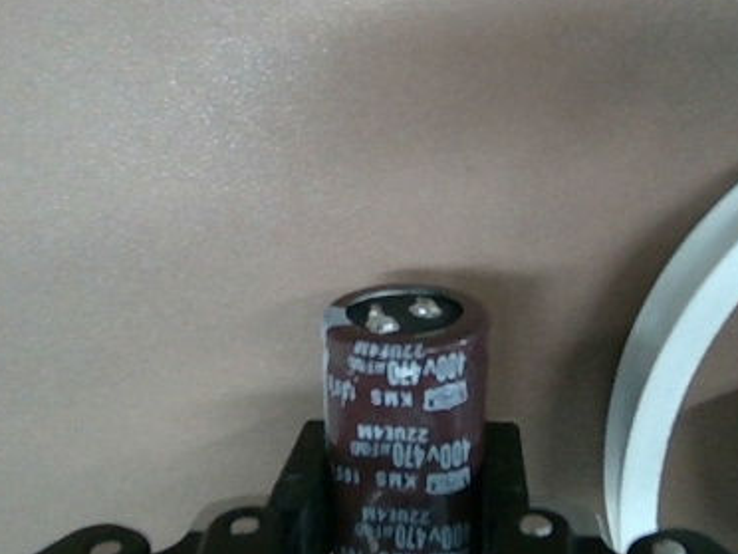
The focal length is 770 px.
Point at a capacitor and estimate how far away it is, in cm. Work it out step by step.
Location: (405, 483)
Edges: (330, 468), (481, 468)
Apparent span = 481 − 330 = 151 px
Actual span ≈ 2.7 cm
Depth = focal length × actual span / apparent span = 770 × 2.7 / 151 = 13.8 cm
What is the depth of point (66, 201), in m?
0.163
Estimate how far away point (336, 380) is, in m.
0.132
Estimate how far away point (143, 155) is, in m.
0.161
